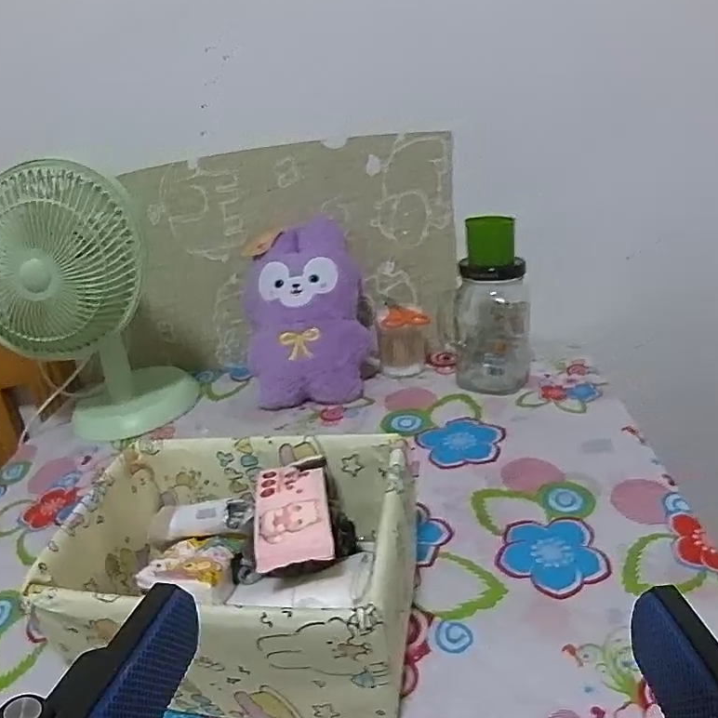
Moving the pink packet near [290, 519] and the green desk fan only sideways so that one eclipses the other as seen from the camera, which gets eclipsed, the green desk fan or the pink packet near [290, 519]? The green desk fan.
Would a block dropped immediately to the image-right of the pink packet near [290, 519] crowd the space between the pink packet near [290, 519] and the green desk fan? No.
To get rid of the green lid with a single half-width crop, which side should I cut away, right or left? Right.
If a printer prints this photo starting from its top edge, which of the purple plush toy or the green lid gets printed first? The green lid.
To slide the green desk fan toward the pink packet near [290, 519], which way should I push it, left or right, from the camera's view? Right.
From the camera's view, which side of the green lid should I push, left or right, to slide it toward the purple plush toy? Right.
